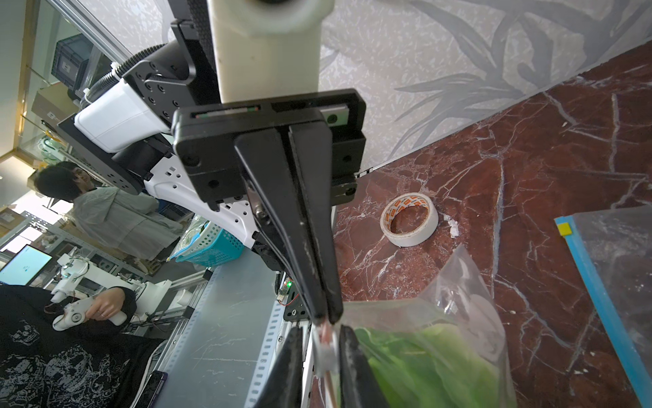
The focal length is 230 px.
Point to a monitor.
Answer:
(24, 268)

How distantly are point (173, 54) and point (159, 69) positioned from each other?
1.8cm

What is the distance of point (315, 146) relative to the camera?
105 millimetres

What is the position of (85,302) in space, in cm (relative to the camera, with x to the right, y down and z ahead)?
(-77.6, 30.0, 76.0)

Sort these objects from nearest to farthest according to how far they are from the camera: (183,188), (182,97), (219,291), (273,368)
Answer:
(273,368), (182,97), (183,188), (219,291)

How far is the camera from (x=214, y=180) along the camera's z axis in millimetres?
129

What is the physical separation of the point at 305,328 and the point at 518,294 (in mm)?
311

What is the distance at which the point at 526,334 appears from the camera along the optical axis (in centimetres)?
23.3

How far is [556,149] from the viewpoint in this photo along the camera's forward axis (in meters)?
0.325

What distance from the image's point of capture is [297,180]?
10.0cm

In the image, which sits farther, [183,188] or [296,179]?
[183,188]

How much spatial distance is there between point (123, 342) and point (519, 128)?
1272mm

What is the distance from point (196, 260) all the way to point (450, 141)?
783 mm

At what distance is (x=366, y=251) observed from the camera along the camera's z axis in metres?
0.433

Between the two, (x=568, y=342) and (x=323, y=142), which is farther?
(x=568, y=342)

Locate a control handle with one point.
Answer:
(81, 314)

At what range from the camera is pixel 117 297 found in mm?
807

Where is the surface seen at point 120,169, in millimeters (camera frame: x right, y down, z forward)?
(-295, -51, 342)

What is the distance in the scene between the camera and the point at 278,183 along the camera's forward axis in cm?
9.7

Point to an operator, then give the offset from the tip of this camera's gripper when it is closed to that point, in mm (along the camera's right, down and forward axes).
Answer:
(53, 353), offset (-807, 368, 600)
